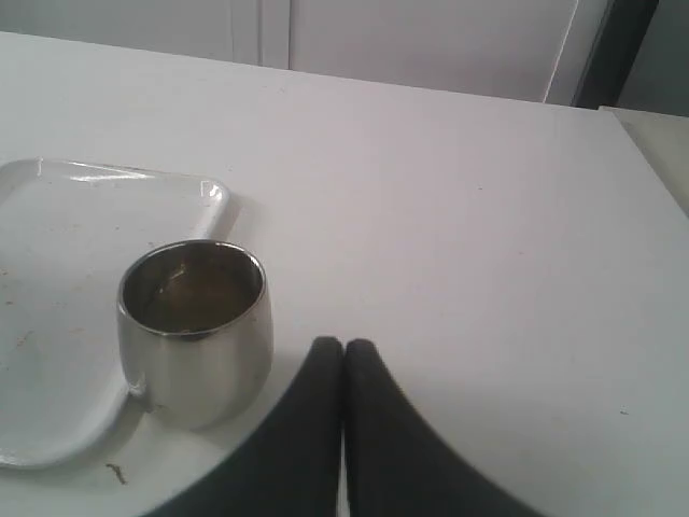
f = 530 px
- measured depth of the spot at (242, 148): 54.8 cm
- measured depth of the spot at (170, 157): 52.1 cm
- measured depth of the spot at (336, 88): 70.0 cm
- measured depth of the spot at (263, 444): 7.6 cm
